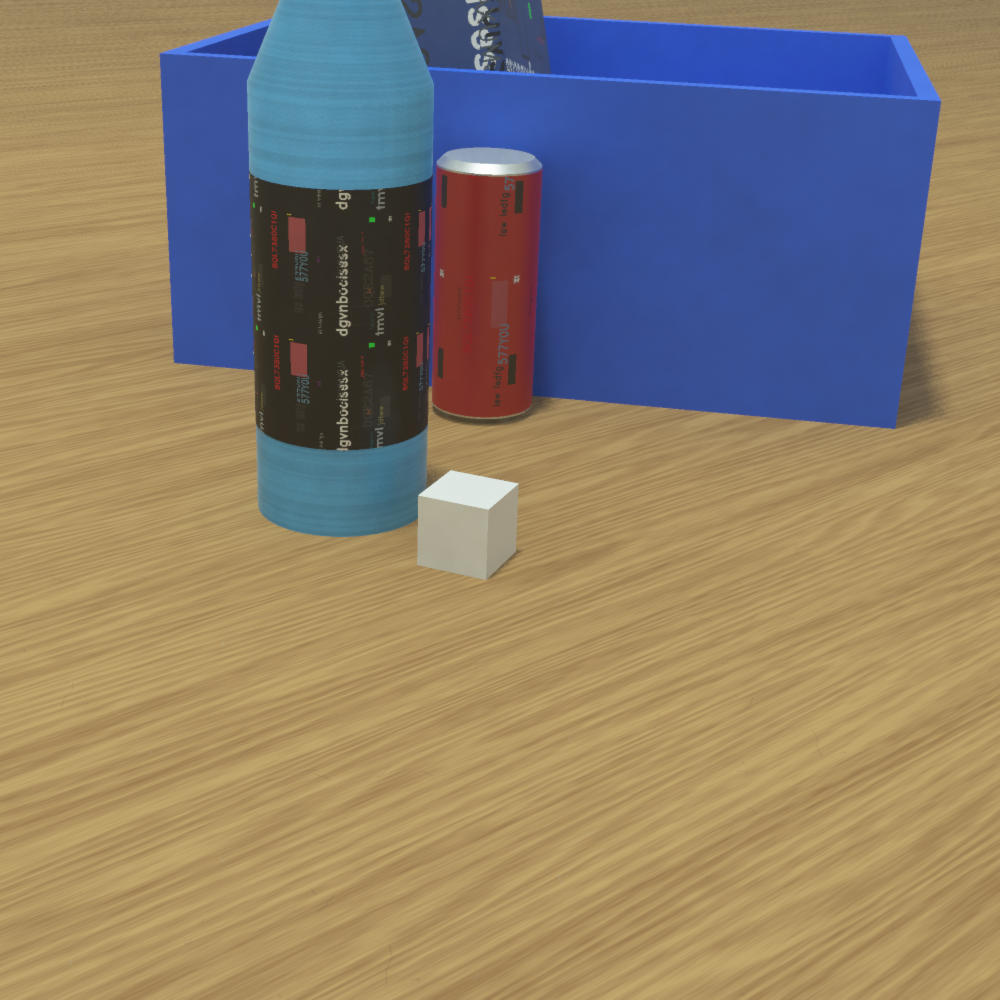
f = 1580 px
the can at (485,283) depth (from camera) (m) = 0.785
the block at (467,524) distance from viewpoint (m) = 0.640
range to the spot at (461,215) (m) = 0.776
